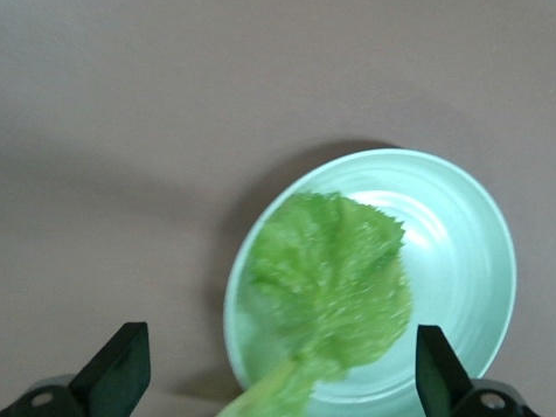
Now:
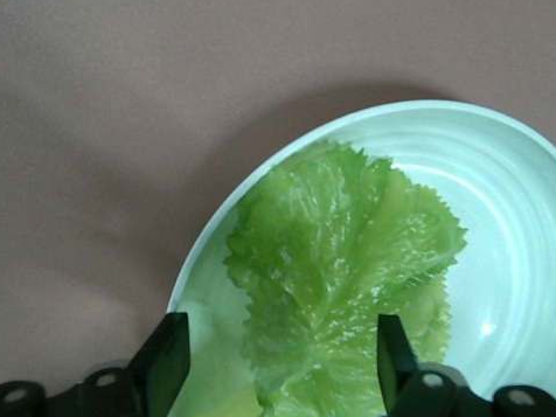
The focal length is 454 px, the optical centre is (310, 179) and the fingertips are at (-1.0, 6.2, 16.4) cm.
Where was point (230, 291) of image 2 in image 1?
[259, 299]
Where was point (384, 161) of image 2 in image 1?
[336, 194]
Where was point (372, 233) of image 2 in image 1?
[339, 241]
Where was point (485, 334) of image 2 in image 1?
[439, 286]
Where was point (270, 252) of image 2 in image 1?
[276, 271]
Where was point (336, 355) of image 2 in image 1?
[338, 324]
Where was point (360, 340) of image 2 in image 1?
[350, 310]
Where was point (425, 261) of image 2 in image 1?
[377, 249]
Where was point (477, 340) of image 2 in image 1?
[434, 292]
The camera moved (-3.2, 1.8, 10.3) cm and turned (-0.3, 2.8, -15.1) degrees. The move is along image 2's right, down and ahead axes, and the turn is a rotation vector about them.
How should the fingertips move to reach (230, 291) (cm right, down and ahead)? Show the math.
Match in image 1: (259, 299)
Lens distortion: small
With the camera's turn undone = (259, 299) rotated by (0.3, -2.8, 15.1) degrees = (207, 277)
Shift in x = 207 - 230 = -23 px
Pixels from centre = 207 - 310 = -103 px
Depth = (focal length × move right - pixels from centre × move ahead) / shift = (454 × (-3.2) - (-103) × 10.3) / (-23) = (-1452.8 - (-1060.9)) / (-23) = -391.9 / (-23) = 17.0 cm
Right of the camera = (x - centre x) × depth / focal length = (230 - 310) × 17.0 / 454 = -3.0 cm
Down from the camera = (y - centre y) × depth / focal length = (291 - 179) × 17.0 / 454 = 4.2 cm
From the fingertips = (right, down, depth) - fingertips = (-3.0, 4.2, 17.0) - (-1.0, 6.2, 16.4) = (-2.0, -2.0, 0.6) cm
Between the fingers? no
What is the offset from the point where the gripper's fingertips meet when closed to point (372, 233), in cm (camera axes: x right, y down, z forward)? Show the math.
Match in image 1: (339, 241)
Lens distortion: small
With the camera's turn undone = (339, 241) rotated by (0.3, -2.8, 15.1) degrees = (300, 241)
Shift in x = 300 - 372 = -72 px
Pixels from centre = 300 - 310 = -10 px
Depth = (focal length × move right - pixels from centre × move ahead) / shift = (454 × (-3.2) - (-10) × 10.3) / (-72) = (-1452.8 - (-103)) / (-72) = -1349.8 / (-72) = 18.7 cm
Right of the camera = (x - centre x) × depth / focal length = (372 - 310) × 18.7 / 454 = 2.6 cm
Down from the camera = (y - centre y) × depth / focal length = (233 - 179) × 18.7 / 454 = 2.2 cm
From the fingertips = (right, down, depth) - fingertips = (2.6, 2.2, 18.7) - (-1.0, 6.2, 16.4) = (3.6, -4.0, 2.3) cm
Between the fingers? no
